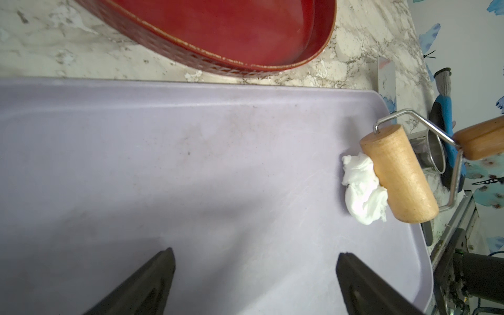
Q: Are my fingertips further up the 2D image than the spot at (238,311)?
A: yes
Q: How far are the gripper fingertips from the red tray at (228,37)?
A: 15 centimetres
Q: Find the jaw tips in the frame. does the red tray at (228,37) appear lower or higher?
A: higher
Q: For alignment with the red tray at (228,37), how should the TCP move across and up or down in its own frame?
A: left 2 centimetres, up 11 centimetres
